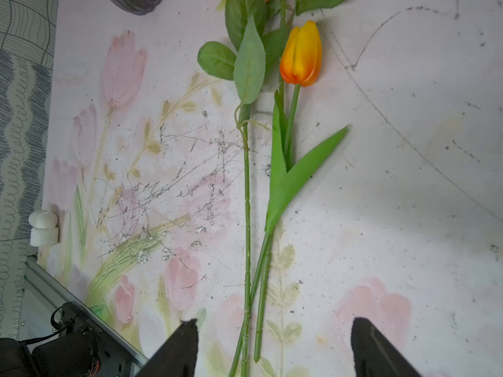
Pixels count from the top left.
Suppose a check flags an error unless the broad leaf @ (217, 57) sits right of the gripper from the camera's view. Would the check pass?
no

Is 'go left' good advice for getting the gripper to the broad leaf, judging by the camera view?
yes

